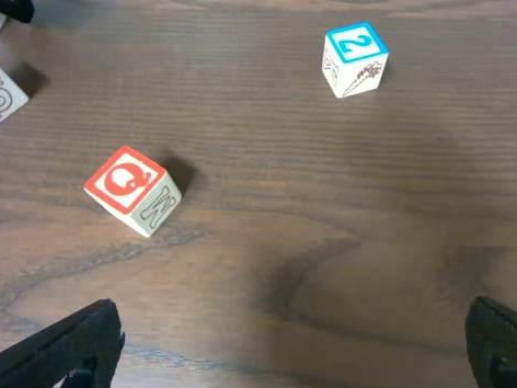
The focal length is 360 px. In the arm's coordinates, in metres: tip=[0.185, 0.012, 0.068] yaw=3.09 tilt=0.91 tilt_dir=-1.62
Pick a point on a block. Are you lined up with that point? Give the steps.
Block: at (355, 53)
Going straight down, the gripper lands at: (289, 350)
Offset right in the image ≈ 0.038 m
Offset up in the image ≈ 0.157 m
Image right, in the arm's axes = (cos(yaw), sin(yaw)) = (cos(3.09), sin(3.09)) = (-0.999, 0.052)
Image up, in the arm's axes = (-sin(yaw), cos(yaw)) = (-0.052, -0.999)
Move = offset right × image right + offset up × image up = 0.038 × (-0.999, 0.052) + 0.157 × (-0.052, -0.999) = (-0.046, -0.155) m
Target = tip + move = (0.185, 0.012) + (-0.046, -0.155) = (0.139, -0.143) m
Length of the move = √((-0.046)² + (-0.155)²) = 0.162 m
Lined up (within 0.02 m)? 0.162 ≥ 0.02, so no
